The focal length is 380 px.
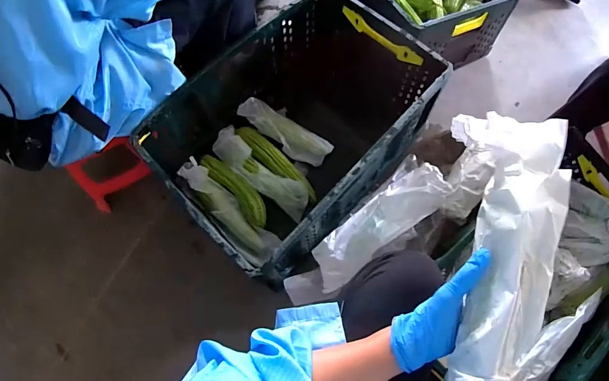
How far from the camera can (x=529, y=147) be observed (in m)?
0.385

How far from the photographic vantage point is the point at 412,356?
0.383 metres

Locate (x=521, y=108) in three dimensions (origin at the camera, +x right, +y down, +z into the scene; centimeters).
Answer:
(67.7, -25.9, 103.6)

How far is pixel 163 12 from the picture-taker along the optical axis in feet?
2.115

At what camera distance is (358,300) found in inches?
18.70

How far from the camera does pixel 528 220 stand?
1.147ft

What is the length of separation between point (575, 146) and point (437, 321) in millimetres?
665

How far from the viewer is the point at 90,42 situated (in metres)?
0.543

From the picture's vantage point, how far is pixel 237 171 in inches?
36.01

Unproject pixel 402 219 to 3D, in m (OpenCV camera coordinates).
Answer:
(0.220, 0.067, 0.841)

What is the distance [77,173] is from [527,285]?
41.09 inches

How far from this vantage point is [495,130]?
0.391 metres

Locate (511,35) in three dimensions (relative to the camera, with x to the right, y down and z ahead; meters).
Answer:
(0.733, -0.569, 1.146)

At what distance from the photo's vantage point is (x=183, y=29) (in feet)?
2.287
